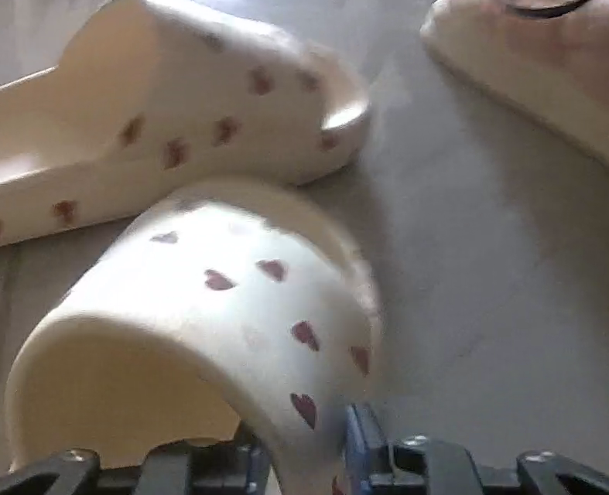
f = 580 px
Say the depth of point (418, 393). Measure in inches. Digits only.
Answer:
9.4
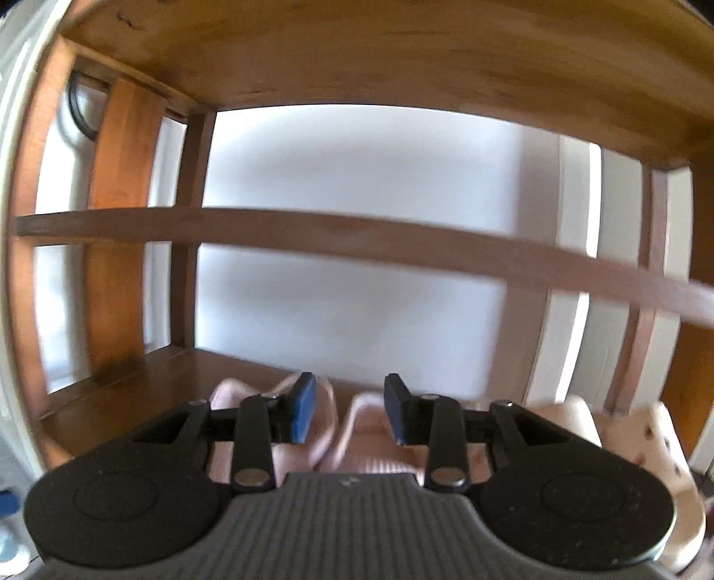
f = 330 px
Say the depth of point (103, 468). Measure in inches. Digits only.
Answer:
1.9
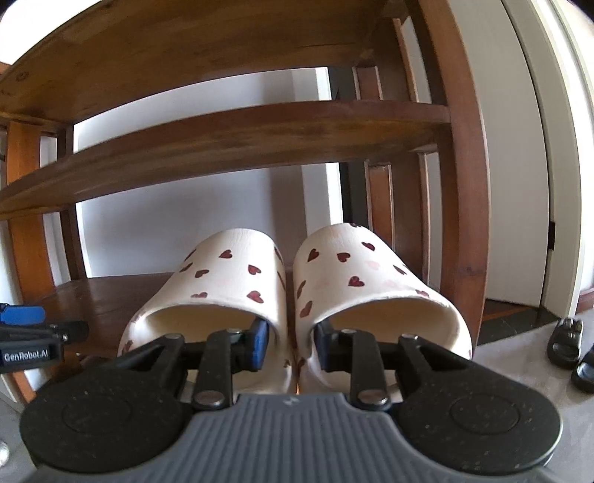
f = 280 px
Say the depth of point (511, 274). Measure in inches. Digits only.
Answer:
31.0
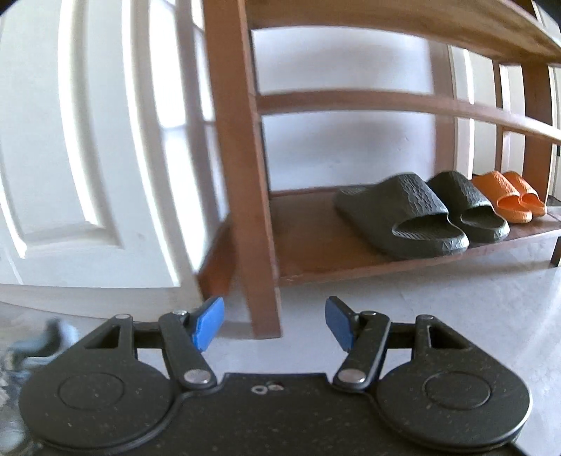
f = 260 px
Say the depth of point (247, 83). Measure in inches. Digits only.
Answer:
7.8
